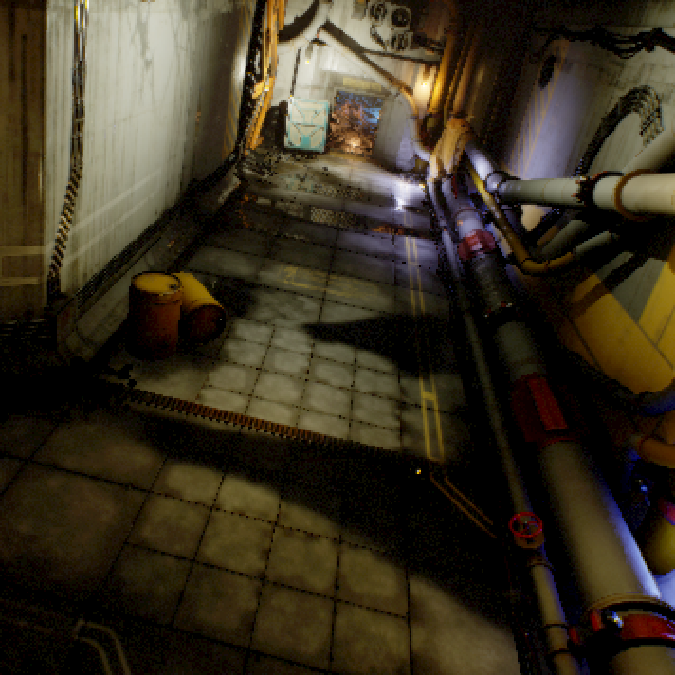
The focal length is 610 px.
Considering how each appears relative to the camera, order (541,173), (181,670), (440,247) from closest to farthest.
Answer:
(181,670), (541,173), (440,247)

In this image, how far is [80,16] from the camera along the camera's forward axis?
6655 mm

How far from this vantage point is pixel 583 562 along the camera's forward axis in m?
7.07

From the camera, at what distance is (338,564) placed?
6.97 m

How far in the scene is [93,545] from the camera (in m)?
6.37

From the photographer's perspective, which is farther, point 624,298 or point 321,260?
point 321,260

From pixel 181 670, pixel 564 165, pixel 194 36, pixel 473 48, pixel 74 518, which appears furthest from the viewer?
pixel 473 48

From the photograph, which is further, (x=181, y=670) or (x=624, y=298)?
(x=624, y=298)

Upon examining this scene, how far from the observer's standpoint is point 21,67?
6147 mm

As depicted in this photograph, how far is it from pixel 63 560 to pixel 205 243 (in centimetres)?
872

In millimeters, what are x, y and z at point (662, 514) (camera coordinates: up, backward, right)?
(-1897, -7493, 3553)

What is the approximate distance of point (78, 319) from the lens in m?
9.09

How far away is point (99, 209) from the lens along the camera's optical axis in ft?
28.9

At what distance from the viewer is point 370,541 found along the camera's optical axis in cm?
735

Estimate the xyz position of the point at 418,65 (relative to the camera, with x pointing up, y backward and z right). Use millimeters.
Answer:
(10213, -21984, 2958)

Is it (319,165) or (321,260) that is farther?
(319,165)

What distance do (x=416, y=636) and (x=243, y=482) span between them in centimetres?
250

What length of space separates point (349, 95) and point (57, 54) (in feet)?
115

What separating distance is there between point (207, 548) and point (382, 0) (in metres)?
20.3

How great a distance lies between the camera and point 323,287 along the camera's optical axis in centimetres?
1293

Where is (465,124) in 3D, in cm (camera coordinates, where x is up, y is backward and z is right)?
(761, -2122, 444)

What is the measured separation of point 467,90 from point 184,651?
68.6ft

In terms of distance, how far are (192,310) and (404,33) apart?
652 inches
